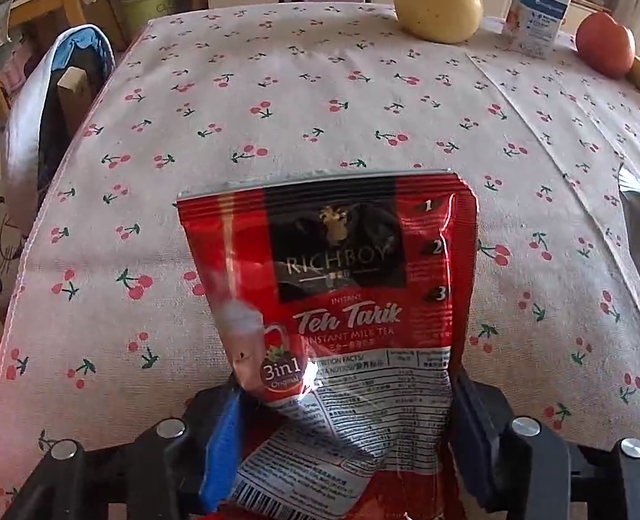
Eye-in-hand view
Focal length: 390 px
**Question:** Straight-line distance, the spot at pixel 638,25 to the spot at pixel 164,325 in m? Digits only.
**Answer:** 2.006

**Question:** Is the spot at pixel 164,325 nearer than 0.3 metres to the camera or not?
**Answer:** yep

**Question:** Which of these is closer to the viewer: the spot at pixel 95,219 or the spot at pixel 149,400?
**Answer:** spot at pixel 149,400

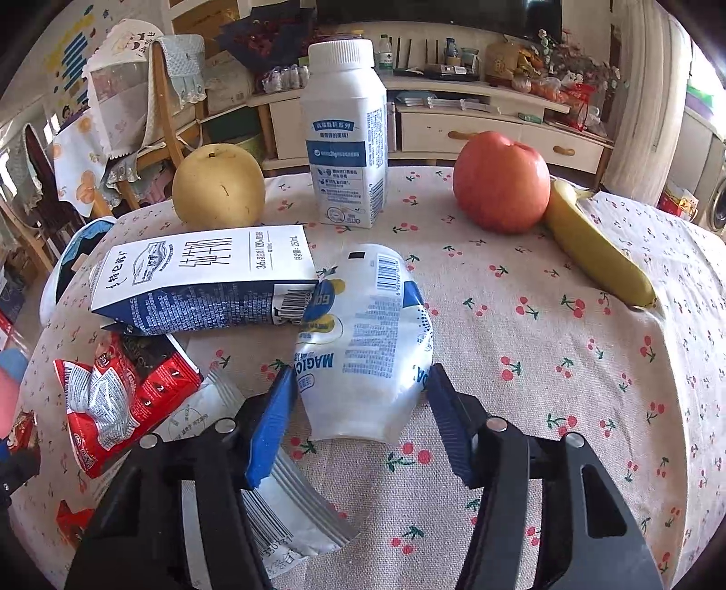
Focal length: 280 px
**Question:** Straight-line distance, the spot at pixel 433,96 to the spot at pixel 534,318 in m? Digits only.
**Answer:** 1.183

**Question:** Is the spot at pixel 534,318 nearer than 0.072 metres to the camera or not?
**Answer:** nope

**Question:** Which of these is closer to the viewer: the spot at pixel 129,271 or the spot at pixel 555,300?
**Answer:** spot at pixel 129,271

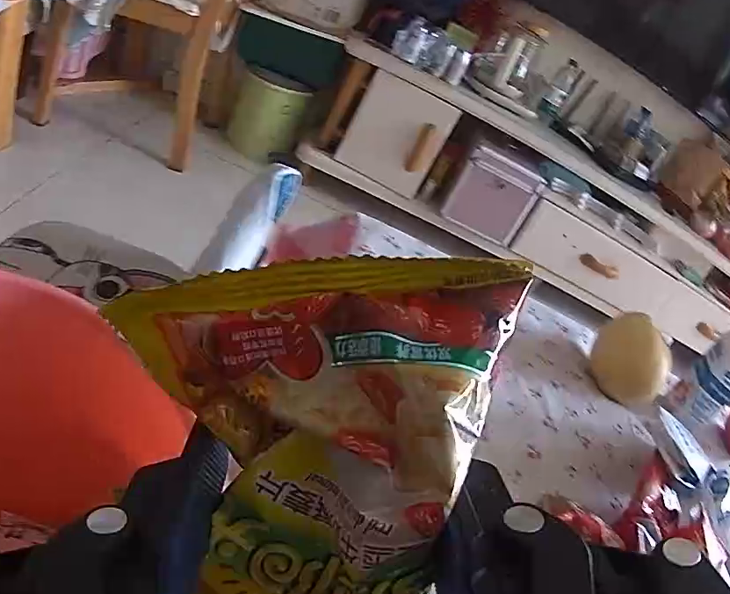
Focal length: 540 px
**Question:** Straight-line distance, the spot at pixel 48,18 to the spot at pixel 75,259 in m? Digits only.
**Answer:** 0.901

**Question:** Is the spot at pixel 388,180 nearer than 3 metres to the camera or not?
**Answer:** yep

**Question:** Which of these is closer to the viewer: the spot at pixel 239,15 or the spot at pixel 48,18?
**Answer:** spot at pixel 48,18

